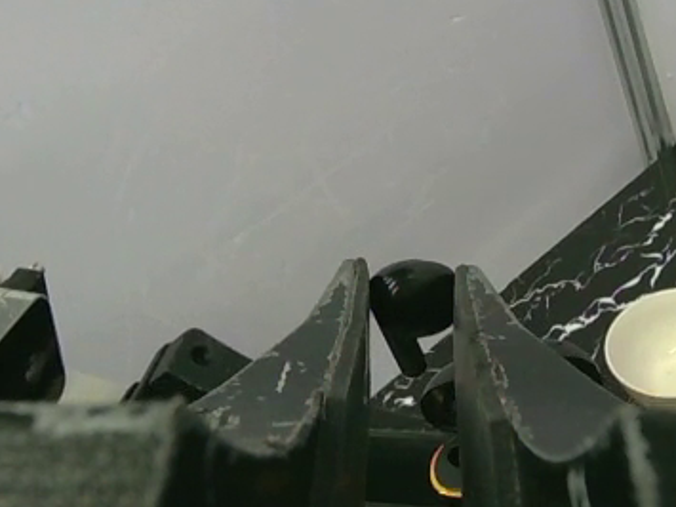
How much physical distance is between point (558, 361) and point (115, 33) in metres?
0.58

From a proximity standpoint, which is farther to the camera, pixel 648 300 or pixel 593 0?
pixel 593 0

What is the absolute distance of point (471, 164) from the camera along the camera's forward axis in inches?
31.24

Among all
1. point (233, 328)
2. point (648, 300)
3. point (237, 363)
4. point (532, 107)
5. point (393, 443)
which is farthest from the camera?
point (532, 107)

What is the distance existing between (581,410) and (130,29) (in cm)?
59.8

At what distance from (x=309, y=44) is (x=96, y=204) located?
0.755ft

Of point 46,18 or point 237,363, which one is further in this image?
point 46,18

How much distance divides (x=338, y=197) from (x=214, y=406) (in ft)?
2.17

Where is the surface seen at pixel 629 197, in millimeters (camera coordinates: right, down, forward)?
(337, -64, 831)

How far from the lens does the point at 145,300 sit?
69.5 cm

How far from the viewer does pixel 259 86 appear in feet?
2.19

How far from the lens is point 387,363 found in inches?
31.73

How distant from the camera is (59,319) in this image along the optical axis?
0.67 metres

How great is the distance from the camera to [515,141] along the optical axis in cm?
80.9

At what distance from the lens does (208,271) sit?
0.71m

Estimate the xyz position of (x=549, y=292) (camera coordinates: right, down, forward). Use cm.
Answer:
(22.4, 4.1, 77.8)

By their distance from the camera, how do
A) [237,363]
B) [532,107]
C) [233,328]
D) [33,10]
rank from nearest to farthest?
[237,363] < [33,10] < [233,328] < [532,107]

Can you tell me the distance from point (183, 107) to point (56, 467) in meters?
0.64

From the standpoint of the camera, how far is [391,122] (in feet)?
2.41

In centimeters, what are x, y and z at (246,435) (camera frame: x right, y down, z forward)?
(-0.8, 1.7, 7.3)

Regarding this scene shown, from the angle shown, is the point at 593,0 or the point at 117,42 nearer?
the point at 117,42

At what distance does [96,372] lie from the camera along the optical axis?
2.294 ft

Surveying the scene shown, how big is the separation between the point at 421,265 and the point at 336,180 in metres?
0.59
